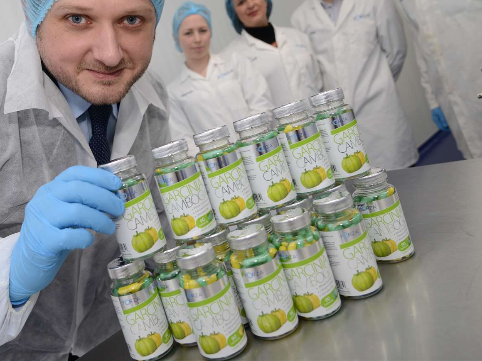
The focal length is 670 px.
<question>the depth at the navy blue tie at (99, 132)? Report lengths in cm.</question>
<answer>112.1 cm from the camera.</answer>
